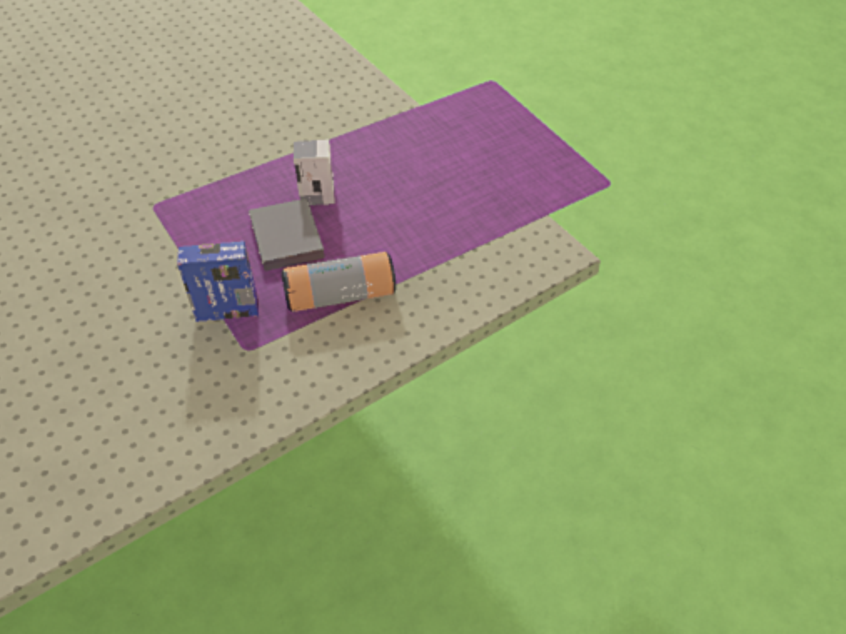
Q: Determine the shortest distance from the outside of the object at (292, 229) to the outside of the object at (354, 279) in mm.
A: 40
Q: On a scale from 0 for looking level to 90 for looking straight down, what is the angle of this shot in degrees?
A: 49
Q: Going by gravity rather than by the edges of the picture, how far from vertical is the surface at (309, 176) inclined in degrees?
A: 0
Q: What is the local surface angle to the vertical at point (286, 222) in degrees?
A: 90
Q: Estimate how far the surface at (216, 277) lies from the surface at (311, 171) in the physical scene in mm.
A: 224
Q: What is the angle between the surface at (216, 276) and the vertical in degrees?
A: 0
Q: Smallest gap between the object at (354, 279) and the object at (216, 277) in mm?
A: 33
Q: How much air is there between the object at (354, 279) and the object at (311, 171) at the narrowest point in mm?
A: 144
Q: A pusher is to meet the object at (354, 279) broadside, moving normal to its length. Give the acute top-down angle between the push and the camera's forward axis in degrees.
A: 13
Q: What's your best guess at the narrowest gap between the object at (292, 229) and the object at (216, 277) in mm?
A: 47
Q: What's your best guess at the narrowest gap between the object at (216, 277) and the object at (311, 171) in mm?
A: 175
